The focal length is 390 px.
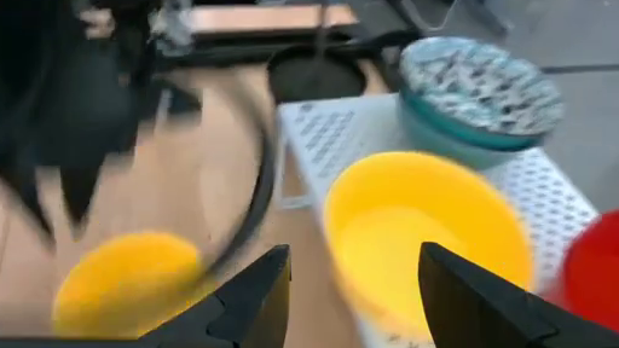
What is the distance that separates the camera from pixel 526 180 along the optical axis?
0.323 metres

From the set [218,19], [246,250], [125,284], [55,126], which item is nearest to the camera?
[55,126]

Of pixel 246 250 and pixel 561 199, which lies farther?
pixel 246 250

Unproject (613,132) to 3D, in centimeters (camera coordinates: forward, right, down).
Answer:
(204.9, 161.2, -22.1)

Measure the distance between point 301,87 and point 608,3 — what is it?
4.002 metres

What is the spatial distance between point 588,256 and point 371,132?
0.598ft

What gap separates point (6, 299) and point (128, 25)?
37.6cm

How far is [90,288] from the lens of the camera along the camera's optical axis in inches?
12.72

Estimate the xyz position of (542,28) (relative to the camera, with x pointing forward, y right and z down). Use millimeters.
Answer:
(2815, 1669, -1043)

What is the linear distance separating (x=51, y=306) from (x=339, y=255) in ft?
0.960

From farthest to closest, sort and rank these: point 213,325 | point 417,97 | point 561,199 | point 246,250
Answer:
1. point 246,250
2. point 561,199
3. point 417,97
4. point 213,325

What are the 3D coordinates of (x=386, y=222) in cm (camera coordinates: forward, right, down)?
(26.7, 5.3, 3.4)

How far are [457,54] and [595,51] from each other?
3.048 metres

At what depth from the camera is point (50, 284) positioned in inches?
14.00

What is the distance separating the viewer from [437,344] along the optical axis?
0.091 metres

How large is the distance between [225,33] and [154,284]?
451 millimetres

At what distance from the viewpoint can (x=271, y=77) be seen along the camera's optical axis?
462mm

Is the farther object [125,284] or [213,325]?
[125,284]

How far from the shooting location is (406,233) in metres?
0.265

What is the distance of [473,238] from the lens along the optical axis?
0.256 m

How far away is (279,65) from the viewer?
48.1cm

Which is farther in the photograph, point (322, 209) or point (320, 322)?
point (320, 322)

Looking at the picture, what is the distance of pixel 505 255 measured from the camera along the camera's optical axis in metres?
0.230
